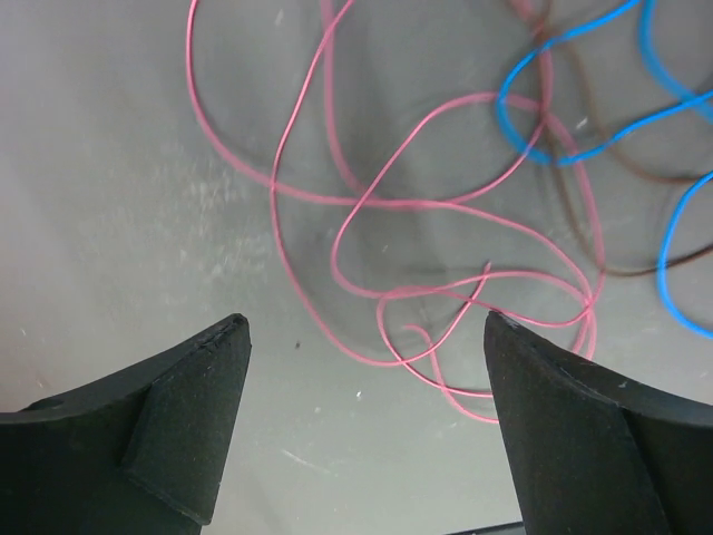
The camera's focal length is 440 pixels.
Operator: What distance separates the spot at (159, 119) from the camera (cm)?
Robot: Roughly 15.5 centimeters.
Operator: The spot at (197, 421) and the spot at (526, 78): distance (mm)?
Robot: Roughly 144 millimeters.
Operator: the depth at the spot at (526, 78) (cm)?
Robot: Roughly 14.5 centimeters.
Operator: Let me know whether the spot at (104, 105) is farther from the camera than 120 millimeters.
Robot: Yep.
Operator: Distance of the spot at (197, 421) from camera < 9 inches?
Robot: Yep.
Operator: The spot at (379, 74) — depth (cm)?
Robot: Roughly 14.7 centimeters.
